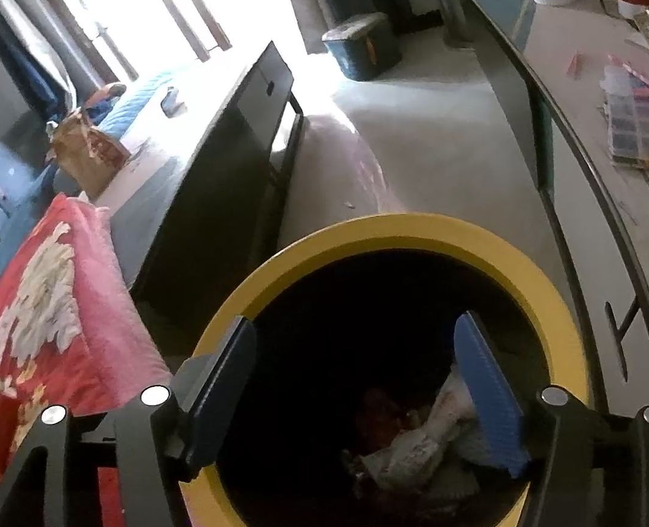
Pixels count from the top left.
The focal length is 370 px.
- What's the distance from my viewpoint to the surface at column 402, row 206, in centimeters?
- I'd estimate 101.1 cm.
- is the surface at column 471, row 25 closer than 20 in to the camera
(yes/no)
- no
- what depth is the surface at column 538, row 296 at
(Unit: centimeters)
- Roughly 18.8 cm.
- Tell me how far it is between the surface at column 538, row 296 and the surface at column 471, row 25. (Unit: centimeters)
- Roughly 100.8 cm in a straight line.
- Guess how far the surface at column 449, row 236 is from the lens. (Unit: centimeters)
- Its depth is about 24.4 cm.
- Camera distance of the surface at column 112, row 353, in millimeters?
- The surface at column 112, row 353 sits about 284 mm away.
